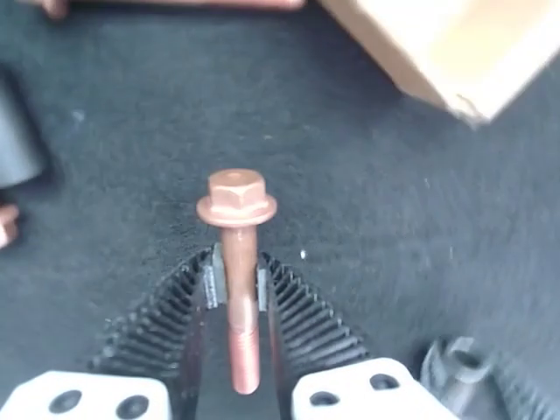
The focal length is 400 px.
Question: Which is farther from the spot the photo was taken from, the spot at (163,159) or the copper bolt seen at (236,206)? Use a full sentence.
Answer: Between the copper bolt seen at (236,206) and the spot at (163,159), the one that lies farther from the camera is the spot at (163,159).

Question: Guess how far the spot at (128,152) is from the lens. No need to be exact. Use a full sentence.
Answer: The depth of the spot at (128,152) is 5 in.

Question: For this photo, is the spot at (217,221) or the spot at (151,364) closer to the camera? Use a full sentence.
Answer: Between the spot at (217,221) and the spot at (151,364), the one more in the foreground is the spot at (151,364).

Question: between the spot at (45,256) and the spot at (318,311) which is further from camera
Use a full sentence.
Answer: Of the spot at (45,256) and the spot at (318,311), the more remote from the camera is the spot at (45,256).

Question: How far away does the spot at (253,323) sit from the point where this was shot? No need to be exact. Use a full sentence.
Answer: Along the camera's viewing axis, the spot at (253,323) is 5 in out.

